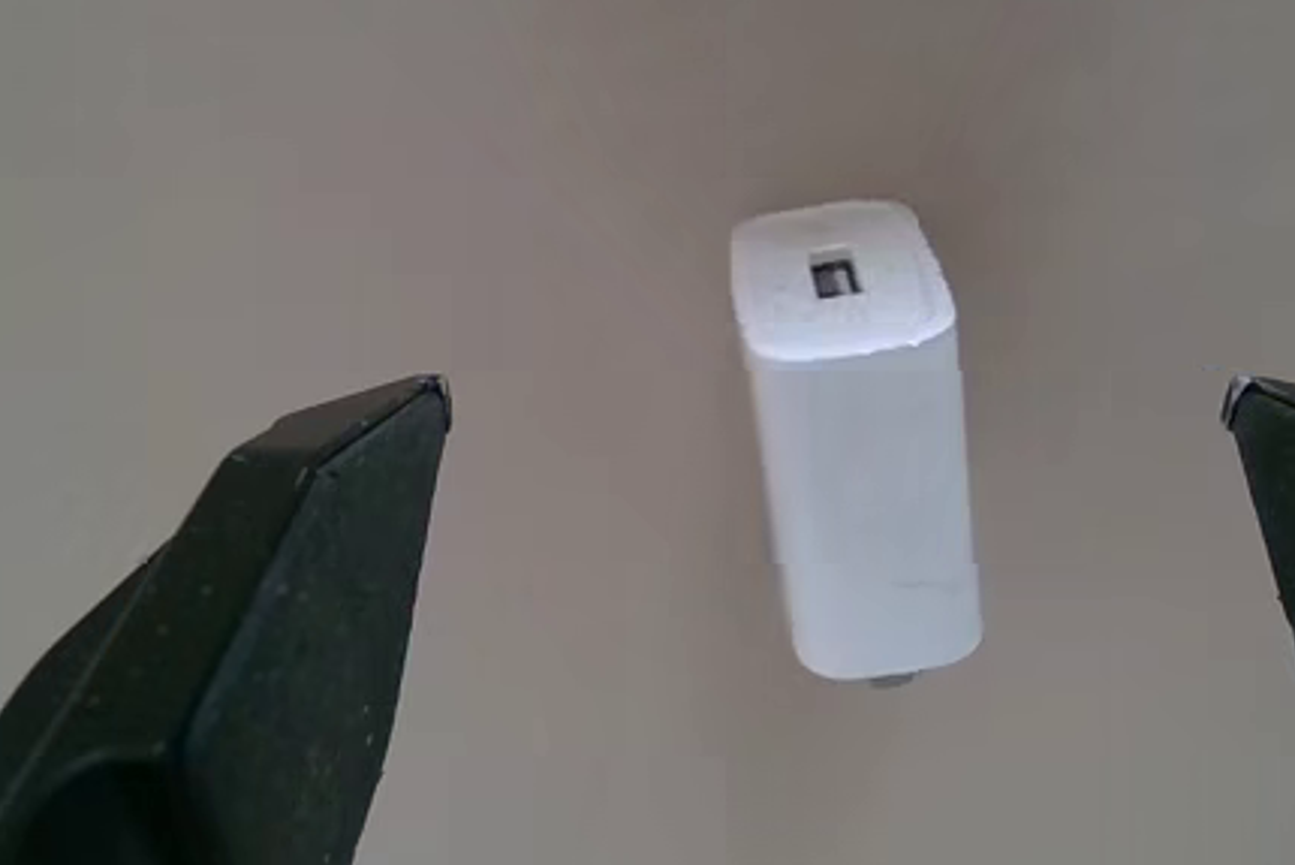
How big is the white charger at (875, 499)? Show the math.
Real size ≈ 6.0 cm
Edge pixels: (828, 207), (904, 677)
Size in the image = √((904 − 828)² + (677 − 207)²) = 476 px
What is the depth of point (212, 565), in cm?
6.7
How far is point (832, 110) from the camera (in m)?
0.152
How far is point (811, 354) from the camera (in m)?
0.129
